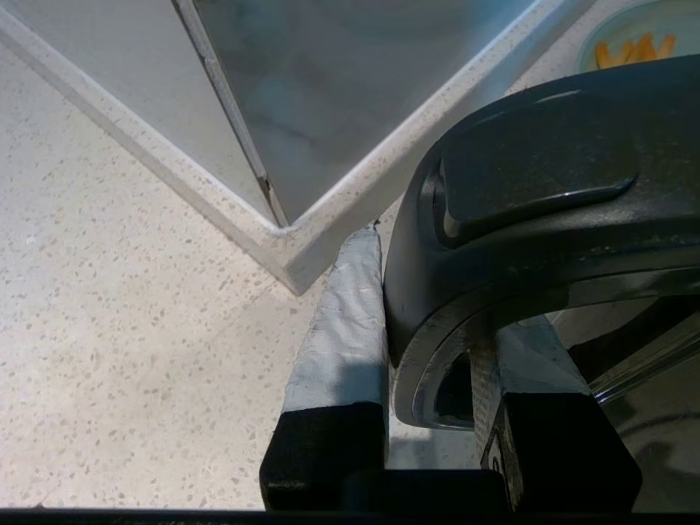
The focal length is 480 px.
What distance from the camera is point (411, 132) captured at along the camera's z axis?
30.1 cm

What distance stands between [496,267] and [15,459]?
31.2 centimetres

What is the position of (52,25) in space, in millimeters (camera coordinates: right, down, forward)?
(-196, -157, 323)

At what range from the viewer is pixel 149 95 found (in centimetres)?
25.8

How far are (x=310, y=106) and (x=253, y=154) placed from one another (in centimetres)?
3.6

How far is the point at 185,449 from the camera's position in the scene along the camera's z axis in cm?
26.6

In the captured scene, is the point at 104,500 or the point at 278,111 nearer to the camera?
the point at 278,111

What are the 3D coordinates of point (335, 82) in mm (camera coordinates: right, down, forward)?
(-7, -86, 227)

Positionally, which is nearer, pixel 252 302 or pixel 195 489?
pixel 195 489

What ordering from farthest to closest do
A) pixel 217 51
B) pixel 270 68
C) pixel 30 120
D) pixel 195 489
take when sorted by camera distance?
pixel 30 120 > pixel 195 489 > pixel 270 68 > pixel 217 51

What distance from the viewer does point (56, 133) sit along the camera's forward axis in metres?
0.392

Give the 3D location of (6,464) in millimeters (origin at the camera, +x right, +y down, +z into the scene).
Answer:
(-193, 114, 273)

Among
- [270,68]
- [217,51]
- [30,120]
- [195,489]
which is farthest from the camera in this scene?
[30,120]

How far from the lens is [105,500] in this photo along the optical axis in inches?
10.12

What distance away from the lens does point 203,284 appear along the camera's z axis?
12.37 inches

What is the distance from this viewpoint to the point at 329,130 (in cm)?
24.8

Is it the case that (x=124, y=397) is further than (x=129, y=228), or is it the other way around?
(x=129, y=228)

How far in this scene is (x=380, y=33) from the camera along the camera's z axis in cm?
23.2

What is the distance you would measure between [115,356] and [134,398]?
31 mm

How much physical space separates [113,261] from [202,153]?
0.114 metres

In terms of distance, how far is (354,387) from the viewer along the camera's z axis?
8.4 centimetres

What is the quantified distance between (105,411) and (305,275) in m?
0.140

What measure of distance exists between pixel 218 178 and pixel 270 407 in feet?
0.461
